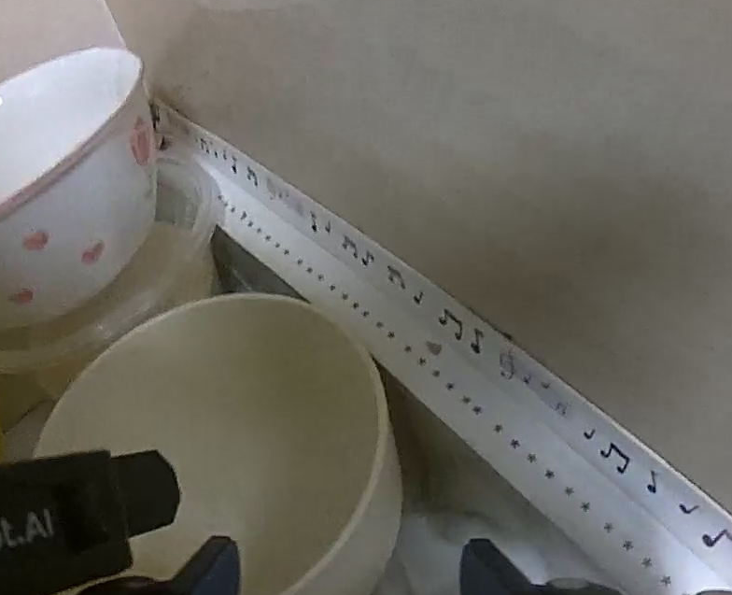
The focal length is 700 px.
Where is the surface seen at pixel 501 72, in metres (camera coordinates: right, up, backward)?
(0.022, 0.038, -0.110)

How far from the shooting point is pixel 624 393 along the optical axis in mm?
136

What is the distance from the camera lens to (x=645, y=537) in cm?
13.9

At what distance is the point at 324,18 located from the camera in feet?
0.479

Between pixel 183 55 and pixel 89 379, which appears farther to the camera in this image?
pixel 183 55

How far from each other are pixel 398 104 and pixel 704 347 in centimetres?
7.9

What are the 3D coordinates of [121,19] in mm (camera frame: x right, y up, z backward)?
(-104, 123, -272)

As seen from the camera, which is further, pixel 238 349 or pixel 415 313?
pixel 238 349

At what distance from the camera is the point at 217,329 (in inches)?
8.74

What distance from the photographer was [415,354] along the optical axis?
19.2 centimetres

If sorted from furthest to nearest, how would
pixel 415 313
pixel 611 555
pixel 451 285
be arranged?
pixel 415 313 > pixel 451 285 > pixel 611 555

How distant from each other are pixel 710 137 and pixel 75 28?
0.902ft

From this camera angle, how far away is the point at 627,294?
11.7cm

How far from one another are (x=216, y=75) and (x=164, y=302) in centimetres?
7.9

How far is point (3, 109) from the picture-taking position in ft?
0.789

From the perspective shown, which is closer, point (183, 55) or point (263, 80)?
point (263, 80)

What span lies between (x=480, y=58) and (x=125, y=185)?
5.12 inches

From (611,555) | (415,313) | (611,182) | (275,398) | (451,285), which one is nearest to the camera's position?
(611,182)

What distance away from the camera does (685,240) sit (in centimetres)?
9.7

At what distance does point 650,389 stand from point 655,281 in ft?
0.094

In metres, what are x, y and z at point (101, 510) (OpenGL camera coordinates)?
(-0.037, -0.029, -0.089)

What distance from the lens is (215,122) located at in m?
0.254

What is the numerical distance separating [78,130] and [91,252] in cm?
6.6
